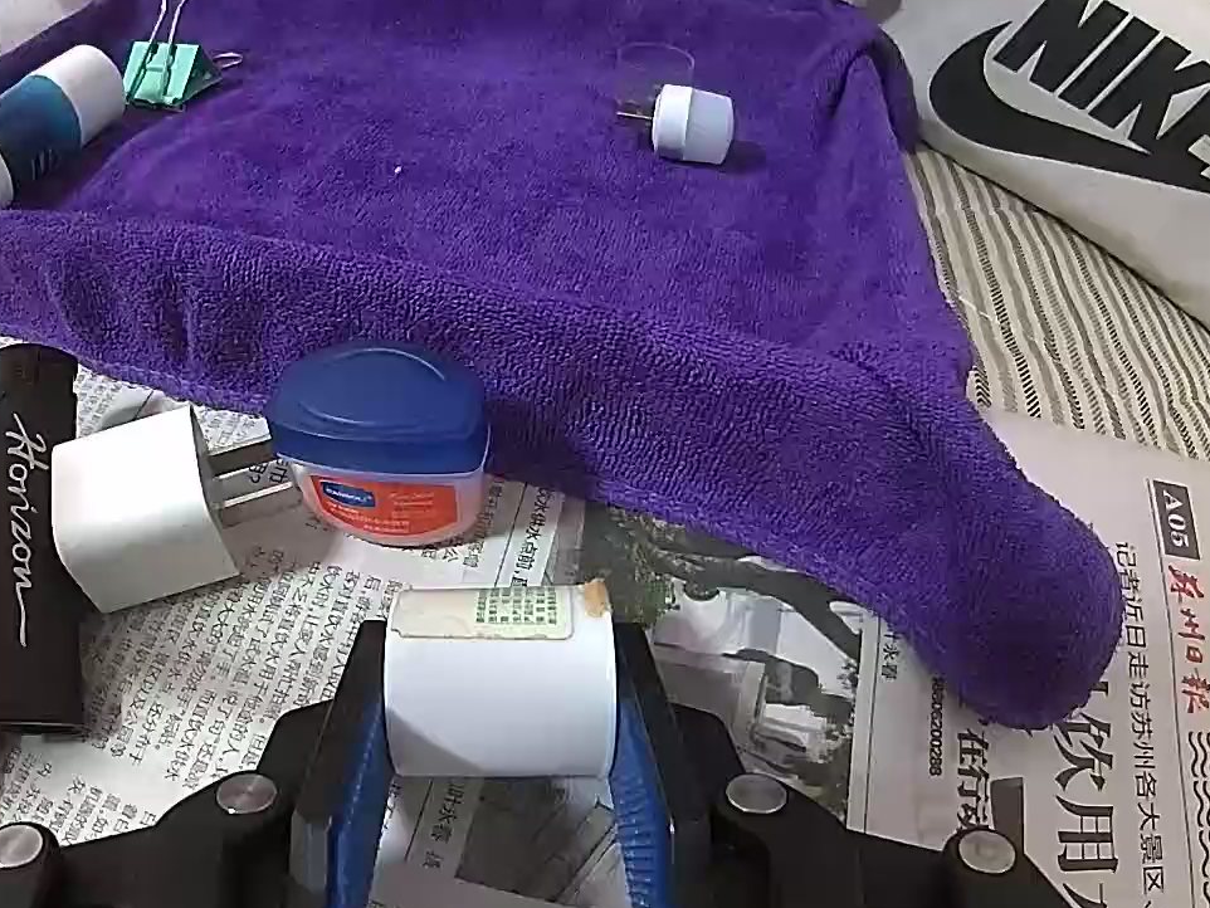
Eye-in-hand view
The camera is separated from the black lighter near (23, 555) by 117 millimeters.
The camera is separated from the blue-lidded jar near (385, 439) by 115 millimeters.
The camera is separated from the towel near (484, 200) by 206 millimeters.
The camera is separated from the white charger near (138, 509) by 116 millimeters.
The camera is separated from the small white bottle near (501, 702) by 99 millimeters.
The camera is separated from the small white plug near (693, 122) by 208 millimeters.
